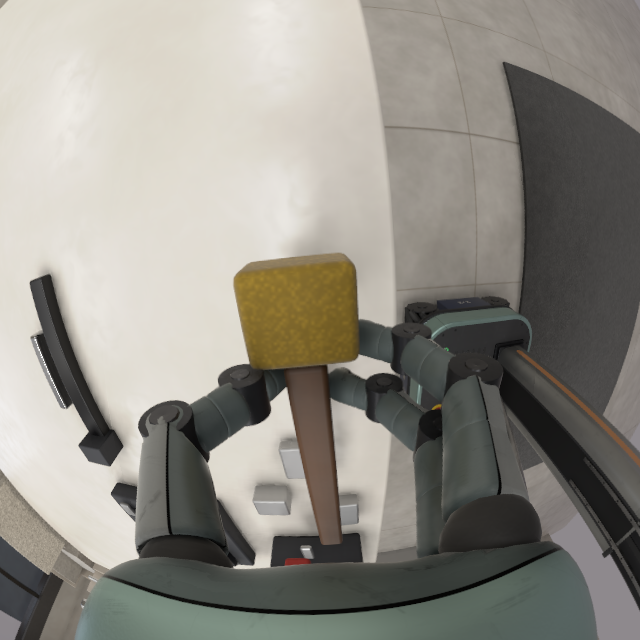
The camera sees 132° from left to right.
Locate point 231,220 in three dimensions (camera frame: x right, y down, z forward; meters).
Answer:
(-0.064, -0.072, 0.186)

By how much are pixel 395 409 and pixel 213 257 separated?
0.547ft

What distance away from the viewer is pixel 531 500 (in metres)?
1.692

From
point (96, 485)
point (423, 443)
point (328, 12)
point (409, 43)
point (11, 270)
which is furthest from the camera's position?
point (409, 43)

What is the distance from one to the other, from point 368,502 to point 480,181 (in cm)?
107.7

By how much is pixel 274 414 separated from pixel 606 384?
2365mm

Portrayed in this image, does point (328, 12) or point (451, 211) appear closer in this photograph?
point (328, 12)

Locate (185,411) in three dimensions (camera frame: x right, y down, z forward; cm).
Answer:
(-4.3, 3.0, 7.9)

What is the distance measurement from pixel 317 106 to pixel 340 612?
0.230 metres

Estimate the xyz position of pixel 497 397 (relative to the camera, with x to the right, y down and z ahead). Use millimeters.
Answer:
(47, 20, 61)

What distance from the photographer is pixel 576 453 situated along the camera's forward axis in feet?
1.311

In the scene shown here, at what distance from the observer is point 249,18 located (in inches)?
4.81

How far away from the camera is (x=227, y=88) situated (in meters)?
0.148

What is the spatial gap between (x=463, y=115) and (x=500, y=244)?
53.1 centimetres

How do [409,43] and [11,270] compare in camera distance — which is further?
[409,43]

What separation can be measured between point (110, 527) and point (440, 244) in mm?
1330

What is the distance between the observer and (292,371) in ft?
0.355

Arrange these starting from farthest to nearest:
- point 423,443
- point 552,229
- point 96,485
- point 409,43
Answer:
point 552,229 → point 409,43 → point 96,485 → point 423,443

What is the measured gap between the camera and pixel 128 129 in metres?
0.152

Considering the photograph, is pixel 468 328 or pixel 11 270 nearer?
pixel 11 270

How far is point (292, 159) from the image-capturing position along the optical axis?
0.171 m

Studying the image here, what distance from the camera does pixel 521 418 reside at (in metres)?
0.650

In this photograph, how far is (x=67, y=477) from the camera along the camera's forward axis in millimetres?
325
